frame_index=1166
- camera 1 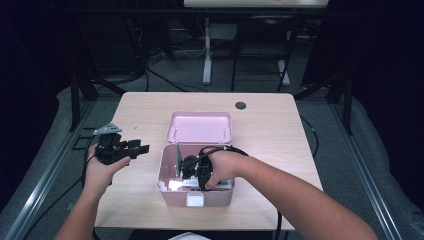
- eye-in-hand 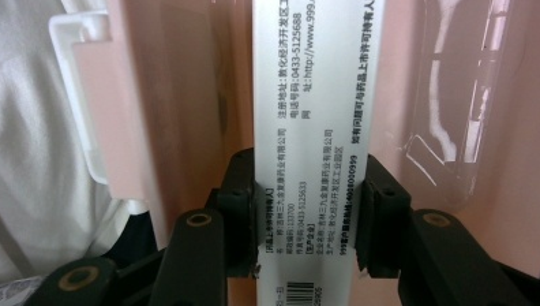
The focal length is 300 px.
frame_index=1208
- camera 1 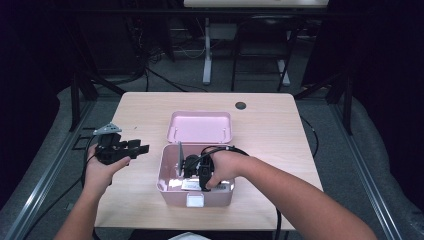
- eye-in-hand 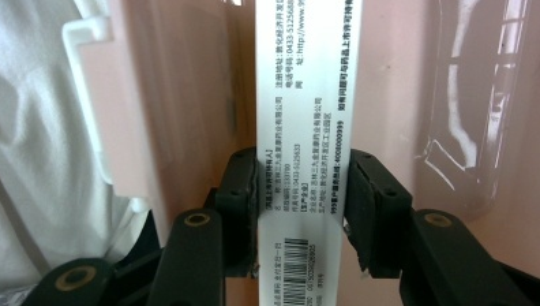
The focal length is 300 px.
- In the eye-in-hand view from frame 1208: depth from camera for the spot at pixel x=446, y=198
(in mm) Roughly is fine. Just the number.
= 186
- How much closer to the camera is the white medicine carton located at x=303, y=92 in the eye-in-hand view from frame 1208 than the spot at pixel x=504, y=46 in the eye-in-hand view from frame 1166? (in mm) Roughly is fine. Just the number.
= 81
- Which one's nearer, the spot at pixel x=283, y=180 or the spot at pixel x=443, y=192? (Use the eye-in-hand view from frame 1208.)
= spot at pixel x=283, y=180
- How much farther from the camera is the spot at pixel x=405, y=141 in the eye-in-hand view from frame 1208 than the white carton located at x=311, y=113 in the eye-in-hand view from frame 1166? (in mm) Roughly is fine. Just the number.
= 103
